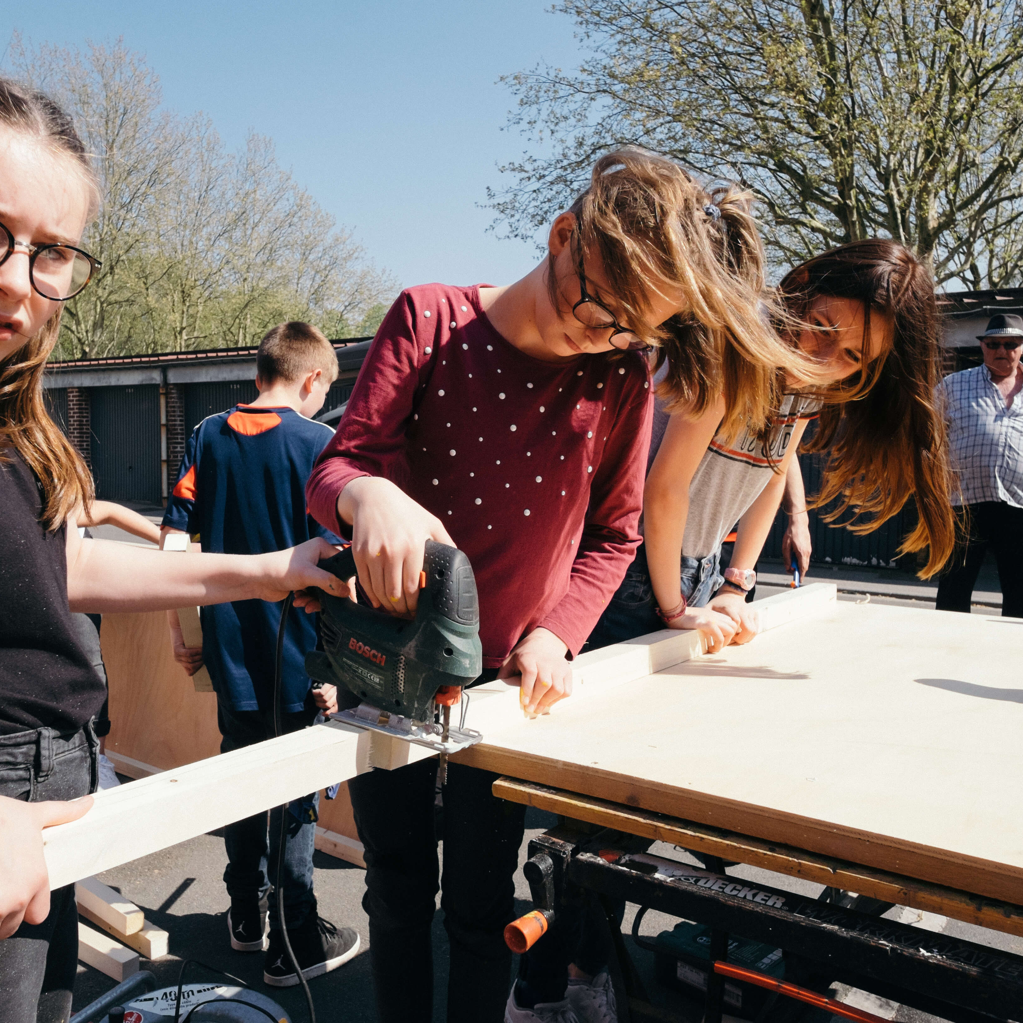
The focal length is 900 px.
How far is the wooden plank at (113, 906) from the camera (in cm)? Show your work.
Endpoints: (75, 888), (141, 928)
Actual size: about 24.8 cm
Size in pixels = sqrt((141 - 75)^2 + (928 - 888)^2) = 77 px
Depth = focal length * actual size / size in pixels = 900 * 24.8 / 77 = 289.9 cm
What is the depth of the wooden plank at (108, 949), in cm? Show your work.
Endpoints: (78, 936), (138, 969)
Actual size: about 21.8 cm
Size in pixels = sqrt((138 - 78)^2 + (969 - 936)^2) = 68 px
Depth = focal length * actual size / size in pixels = 900 * 21.8 / 68 = 288.5 cm
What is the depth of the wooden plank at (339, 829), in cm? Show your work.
Endpoints: (343, 782), (364, 867)
Actual size: about 36.8 cm
Size in pixels = sqrt((364 - 343)^2 + (867 - 782)^2) = 88 px
Depth = focal length * actual size / size in pixels = 900 * 36.8 / 88 = 376.4 cm
